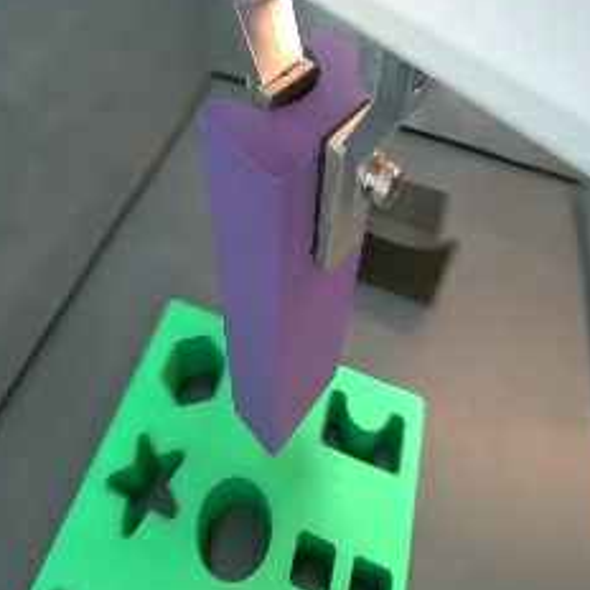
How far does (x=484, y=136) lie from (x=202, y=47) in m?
0.427

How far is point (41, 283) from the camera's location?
0.381 meters

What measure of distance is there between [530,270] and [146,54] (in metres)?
0.505

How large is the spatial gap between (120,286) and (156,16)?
0.273 meters

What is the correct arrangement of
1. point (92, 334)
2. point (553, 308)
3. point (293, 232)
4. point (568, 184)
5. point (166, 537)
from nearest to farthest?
1. point (293, 232)
2. point (166, 537)
3. point (92, 334)
4. point (553, 308)
5. point (568, 184)

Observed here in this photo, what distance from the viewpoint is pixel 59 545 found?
26.0 centimetres

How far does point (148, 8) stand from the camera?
490mm

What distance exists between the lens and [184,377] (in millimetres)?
369

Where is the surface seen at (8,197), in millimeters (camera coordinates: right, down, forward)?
(-259, -67, 351)

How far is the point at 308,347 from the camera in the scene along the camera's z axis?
0.193m

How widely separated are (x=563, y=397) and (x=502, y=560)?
0.146 metres

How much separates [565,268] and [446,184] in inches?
6.20

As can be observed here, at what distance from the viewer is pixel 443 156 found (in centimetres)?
55.8

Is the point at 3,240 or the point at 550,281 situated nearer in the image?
the point at 3,240

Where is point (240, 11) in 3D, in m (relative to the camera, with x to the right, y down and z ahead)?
(-0.016, -0.062, 0.115)

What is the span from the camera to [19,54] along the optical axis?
0.352 meters

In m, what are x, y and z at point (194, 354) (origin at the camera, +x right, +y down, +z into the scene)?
(-0.090, 0.040, 0.356)

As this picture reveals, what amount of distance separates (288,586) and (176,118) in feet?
1.558

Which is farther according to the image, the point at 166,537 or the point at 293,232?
the point at 166,537

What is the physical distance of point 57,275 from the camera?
0.396 metres

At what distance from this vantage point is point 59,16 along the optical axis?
0.380 meters

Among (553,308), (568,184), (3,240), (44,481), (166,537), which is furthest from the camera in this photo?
(568,184)

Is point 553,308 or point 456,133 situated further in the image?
point 456,133
